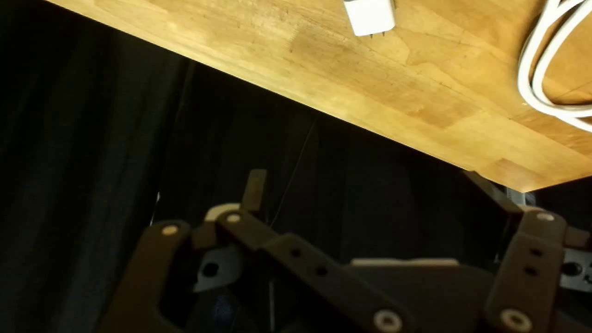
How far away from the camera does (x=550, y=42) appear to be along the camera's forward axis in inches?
13.51

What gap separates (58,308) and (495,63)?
0.65 m

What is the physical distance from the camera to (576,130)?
1.570 ft

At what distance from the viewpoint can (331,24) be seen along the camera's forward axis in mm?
379

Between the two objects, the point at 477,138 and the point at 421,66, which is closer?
the point at 421,66

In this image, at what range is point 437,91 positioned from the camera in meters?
0.45

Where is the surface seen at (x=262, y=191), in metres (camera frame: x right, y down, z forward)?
(-0.014, 0.009, 0.134)

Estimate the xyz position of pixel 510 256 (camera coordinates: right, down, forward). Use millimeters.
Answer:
(55, 23, 88)

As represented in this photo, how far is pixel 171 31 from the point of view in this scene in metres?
0.43

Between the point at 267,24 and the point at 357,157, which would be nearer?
the point at 267,24

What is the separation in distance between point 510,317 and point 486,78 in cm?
42.1

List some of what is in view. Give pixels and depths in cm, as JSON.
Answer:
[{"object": "black cloth curtain", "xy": [116, 120], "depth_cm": 55.1}]

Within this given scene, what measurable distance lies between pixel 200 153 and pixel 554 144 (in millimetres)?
551

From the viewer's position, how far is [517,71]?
39.7 centimetres

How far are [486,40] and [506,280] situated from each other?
36.4 cm

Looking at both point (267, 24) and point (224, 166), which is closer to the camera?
point (267, 24)

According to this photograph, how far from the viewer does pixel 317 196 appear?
0.62 meters

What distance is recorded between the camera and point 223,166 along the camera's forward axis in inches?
21.43
